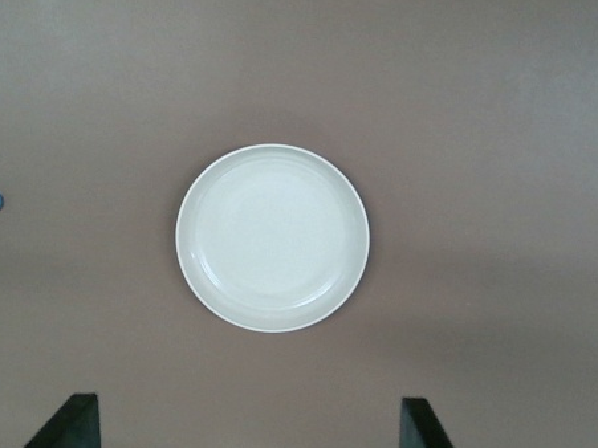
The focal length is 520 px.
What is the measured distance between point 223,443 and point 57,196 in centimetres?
33.8

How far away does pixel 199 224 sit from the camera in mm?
537

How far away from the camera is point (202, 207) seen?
20.97 inches

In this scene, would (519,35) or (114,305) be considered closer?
(519,35)

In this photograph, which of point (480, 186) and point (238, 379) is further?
point (238, 379)

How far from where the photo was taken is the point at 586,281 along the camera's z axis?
561mm

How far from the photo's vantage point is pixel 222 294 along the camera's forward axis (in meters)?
0.553

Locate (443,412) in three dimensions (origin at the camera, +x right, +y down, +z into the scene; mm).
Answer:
(165, 217, 590)

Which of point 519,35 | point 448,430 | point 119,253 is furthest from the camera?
point 448,430

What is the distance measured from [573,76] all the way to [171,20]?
409 mm

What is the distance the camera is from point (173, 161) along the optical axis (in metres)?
0.536

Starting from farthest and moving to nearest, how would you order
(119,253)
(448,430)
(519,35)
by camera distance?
(448,430)
(119,253)
(519,35)

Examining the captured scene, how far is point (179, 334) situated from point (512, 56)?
45.9cm

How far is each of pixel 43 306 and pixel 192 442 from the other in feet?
0.763

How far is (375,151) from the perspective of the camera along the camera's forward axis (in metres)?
0.534

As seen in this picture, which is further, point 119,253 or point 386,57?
point 119,253

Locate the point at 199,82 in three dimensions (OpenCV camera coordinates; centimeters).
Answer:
(-10.2, -14.4, 52.1)

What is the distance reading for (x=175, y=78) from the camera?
1.705 feet

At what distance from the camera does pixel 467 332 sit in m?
0.572

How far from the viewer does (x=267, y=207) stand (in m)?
0.539

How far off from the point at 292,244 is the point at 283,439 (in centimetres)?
23.6

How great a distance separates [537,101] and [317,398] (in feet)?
1.307

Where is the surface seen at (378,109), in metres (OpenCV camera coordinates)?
(0.081, -0.117, 0.526)
